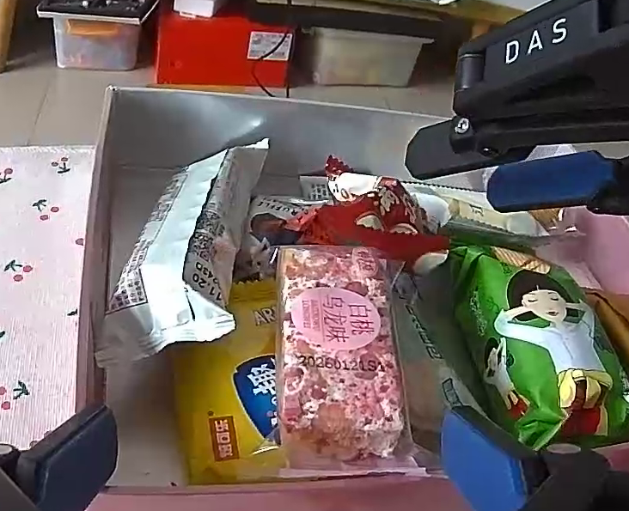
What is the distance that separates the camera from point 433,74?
3.953 feet

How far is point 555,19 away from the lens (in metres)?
0.133

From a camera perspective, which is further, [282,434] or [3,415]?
[3,415]

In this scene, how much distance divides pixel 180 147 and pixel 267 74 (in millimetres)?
777

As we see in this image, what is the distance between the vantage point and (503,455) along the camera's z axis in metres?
0.104

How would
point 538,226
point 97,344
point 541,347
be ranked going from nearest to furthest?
1. point 97,344
2. point 541,347
3. point 538,226

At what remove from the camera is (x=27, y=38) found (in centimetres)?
99.6

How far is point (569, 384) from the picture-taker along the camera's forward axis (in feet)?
0.649

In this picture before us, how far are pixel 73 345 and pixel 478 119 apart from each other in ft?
0.521

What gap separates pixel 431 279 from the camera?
10.28 inches

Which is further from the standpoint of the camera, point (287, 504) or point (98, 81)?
point (98, 81)

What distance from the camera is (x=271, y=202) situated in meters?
0.270

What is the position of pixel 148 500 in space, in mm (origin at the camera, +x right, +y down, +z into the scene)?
(-40, 59, 144)

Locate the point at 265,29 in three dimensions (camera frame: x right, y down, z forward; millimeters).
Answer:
(-75, -364, 984)

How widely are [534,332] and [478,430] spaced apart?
0.358ft

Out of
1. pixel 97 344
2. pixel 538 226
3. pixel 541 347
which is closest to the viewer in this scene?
pixel 97 344

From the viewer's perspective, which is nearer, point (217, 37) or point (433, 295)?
point (433, 295)

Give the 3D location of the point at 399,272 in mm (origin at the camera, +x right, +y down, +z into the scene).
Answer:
(34, 7, 256)

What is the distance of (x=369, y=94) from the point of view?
110.2cm

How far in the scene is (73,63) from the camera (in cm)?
98.8

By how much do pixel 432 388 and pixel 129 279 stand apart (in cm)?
10.4

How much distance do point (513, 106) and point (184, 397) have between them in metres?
0.129

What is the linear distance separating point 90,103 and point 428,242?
0.837 metres
